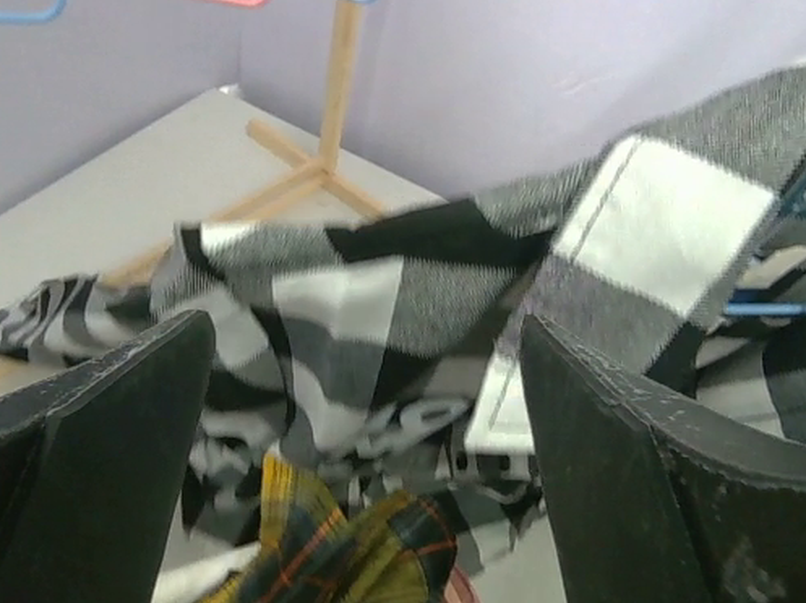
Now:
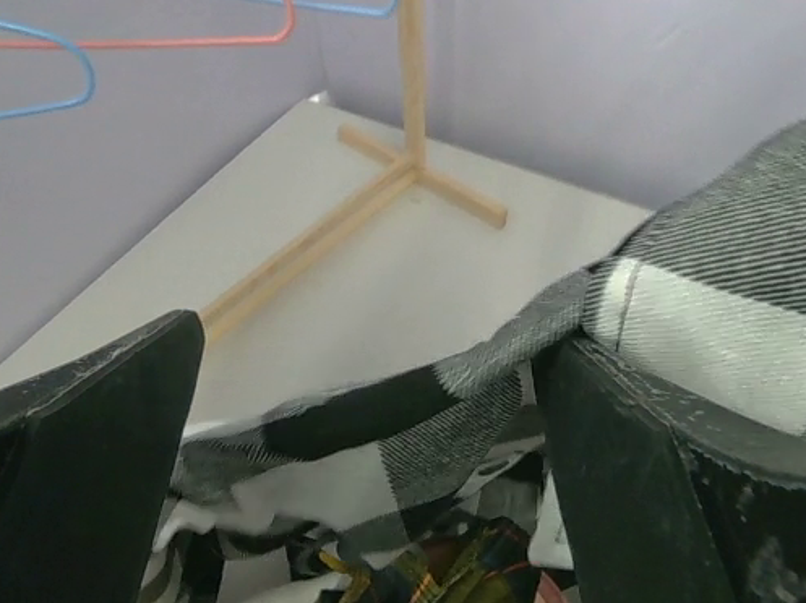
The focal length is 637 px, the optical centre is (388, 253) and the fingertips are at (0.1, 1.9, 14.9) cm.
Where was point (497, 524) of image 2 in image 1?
[421, 500]
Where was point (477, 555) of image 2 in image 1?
[396, 528]
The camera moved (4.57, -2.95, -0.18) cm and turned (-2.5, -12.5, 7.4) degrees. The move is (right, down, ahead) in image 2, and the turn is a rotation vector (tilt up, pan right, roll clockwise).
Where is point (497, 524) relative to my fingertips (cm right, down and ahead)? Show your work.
Match in image 1: (421, 500)
Lens distortion: small
Corrected for the turn = (421, 500) rotated by (2.5, 12.5, -7.4) degrees = (593, 462)
Parallax in x = 593 - 497 = 96 px
Pixels from centre = 593 - 388 = 205 px
Depth = (focal length × move right - pixels from centre × move ahead) / parallax = (637 × 4.57 - 205 × (-0.18)) / 96 = (2911.09 - (-36.9)) / 96 = 2947.99 / 96 = 30.7 cm
Right of the camera = (x - centre x) × depth / focal length = (497 - 388) × 30.7 / 637 = 5.3 cm
Down from the camera = (y - centre y) × depth / focal length = (524 - 253) × 30.7 / 637 = 13.1 cm
From the fingertips = (right, down, depth) - fingertips = (5.3, 13.1, 30.7) - (0.1, 1.9, 14.9) = (5.2, 11.2, 15.8) cm
If I closed now, would that point be between the fingertips? no
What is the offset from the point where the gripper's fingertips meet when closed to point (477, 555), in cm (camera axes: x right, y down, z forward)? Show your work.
Match in image 1: (396, 528)
Lens distortion: small
Corrected for the turn = (396, 528) rotated by (2.5, 12.5, -7.4) degrees = (571, 492)
Parallax in x = 571 - 477 = 94 px
Pixels from centre = 571 - 388 = 183 px
Depth = (focal length × move right - pixels from centre × move ahead) / parallax = (637 × 4.57 - 183 × (-0.18)) / 94 = (2911.09 - (-32.94)) / 94 = 2944.03 / 94 = 31.3 cm
Right of the camera ≈ 4.4 cm
Down from the camera ≈ 15.0 cm
From the fingertips = (right, down, depth) - fingertips = (4.4, 15.0, 31.3) - (0.1, 1.9, 14.9) = (4.3, 13.1, 16.4) cm
If I closed now, would that point be between the fingertips? no
